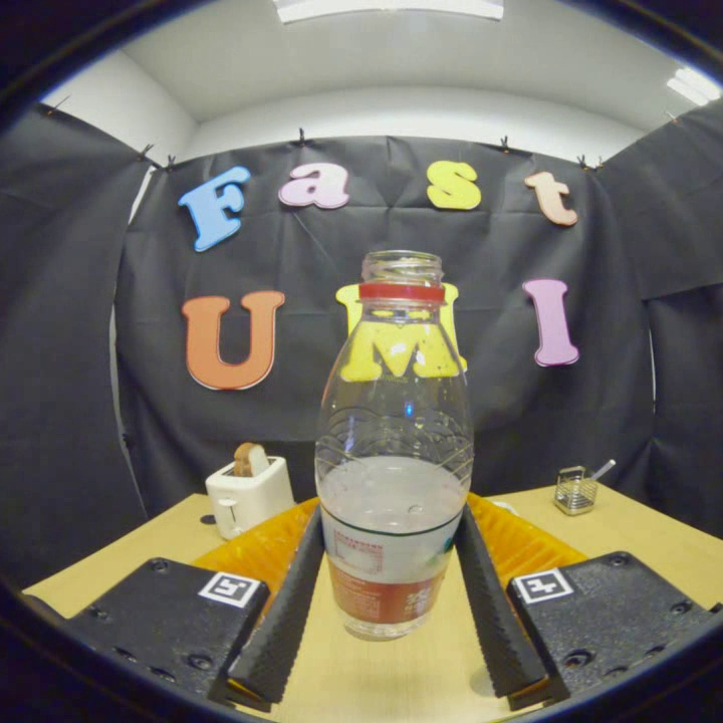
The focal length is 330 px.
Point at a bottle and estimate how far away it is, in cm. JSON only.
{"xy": [393, 445], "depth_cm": 9.5}
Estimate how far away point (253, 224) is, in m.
0.882
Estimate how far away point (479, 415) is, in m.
0.860
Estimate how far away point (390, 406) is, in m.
0.096
